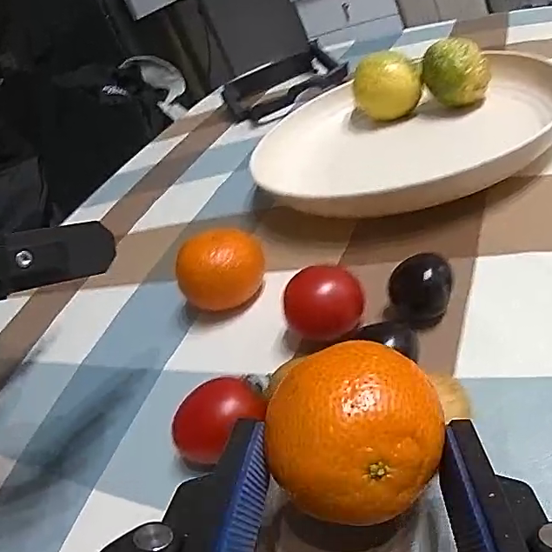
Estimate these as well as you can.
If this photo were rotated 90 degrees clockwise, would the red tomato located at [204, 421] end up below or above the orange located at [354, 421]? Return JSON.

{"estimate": "above"}

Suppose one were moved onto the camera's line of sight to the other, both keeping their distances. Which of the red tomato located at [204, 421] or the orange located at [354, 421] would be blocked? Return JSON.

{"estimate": "the red tomato"}

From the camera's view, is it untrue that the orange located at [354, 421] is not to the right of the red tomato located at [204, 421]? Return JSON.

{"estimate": "yes"}

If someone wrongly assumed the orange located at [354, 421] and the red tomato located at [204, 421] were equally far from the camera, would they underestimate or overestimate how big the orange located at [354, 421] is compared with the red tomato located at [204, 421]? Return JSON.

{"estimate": "overestimate"}

